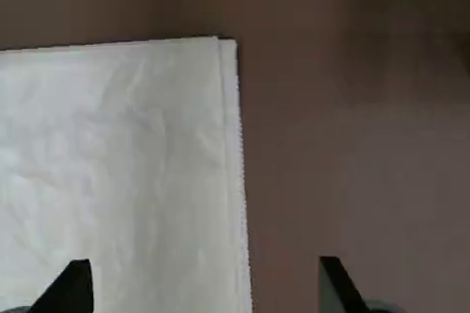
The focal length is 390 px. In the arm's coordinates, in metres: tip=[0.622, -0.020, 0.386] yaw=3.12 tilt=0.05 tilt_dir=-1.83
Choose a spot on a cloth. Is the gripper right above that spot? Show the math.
Cloth: pixel (57, 155)
Where the gripper would land: (221, 146)
Offset right in the image ~ -0.226 m
Offset up in the image ~ -0.011 m
Image right, in the arm's axes = (cos(yaw), sin(yaw)) = (cos(3.12), sin(3.12)) = (-1.000, 0.022)
Image up, in the arm's axes = (-sin(yaw), cos(yaw)) = (-0.022, -1.000)
Move = offset right * image right + offset up * image up = -0.226 * (-1.000, 0.022) + (-0.011) * (-0.022, -1.000) = (0.226, 0.006) m
New position = tip + move = (0.622, -0.020) + (0.226, 0.006) = (0.848, -0.014) m
Distance to move = sqrt(0.226**2 + 0.006**2) = 0.226 m
Lined up (within 0.02 m)? 0.226 >= 0.02, so no
